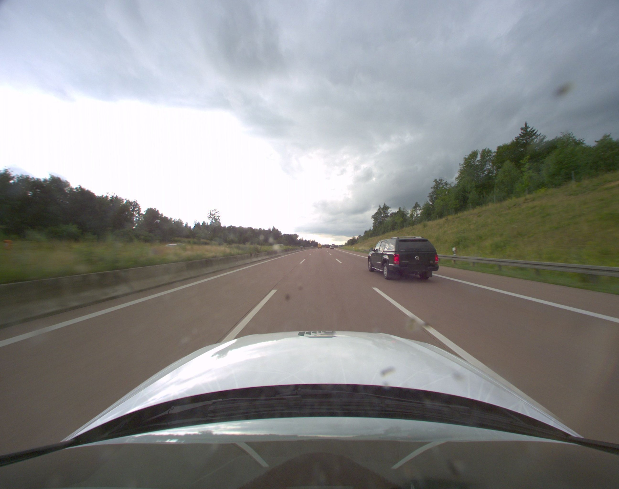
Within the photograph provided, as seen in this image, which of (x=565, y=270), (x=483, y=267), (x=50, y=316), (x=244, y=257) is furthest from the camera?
(x=244, y=257)

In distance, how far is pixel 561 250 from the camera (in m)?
13.0

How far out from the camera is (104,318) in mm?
5029

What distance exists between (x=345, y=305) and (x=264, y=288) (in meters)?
3.56

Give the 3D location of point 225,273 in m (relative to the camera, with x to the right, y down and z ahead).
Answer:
(-4.89, 1.69, 12.83)

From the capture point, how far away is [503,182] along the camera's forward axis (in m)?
46.9

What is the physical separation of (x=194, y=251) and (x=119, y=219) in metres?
48.7

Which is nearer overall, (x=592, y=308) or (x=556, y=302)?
(x=592, y=308)

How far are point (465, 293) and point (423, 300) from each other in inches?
75.4

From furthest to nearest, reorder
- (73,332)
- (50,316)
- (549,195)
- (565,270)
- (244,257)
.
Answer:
(549,195)
(244,257)
(565,270)
(50,316)
(73,332)

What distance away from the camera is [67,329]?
14.3 feet

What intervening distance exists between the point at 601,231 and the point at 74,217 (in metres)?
70.3

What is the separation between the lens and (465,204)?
50646 millimetres

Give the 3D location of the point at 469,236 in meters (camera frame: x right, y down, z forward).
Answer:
(16.60, -0.70, 24.77)

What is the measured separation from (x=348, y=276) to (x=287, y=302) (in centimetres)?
537

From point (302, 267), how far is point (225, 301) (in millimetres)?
9548

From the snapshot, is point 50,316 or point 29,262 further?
point 29,262

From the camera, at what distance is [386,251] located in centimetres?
1044

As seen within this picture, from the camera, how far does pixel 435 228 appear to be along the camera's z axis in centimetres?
3770

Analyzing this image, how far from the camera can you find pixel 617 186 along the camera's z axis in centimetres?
1688

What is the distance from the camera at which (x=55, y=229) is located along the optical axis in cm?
3273

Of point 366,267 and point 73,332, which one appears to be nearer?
point 73,332

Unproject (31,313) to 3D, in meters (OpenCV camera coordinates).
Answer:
(-6.05, 1.49, 4.97)
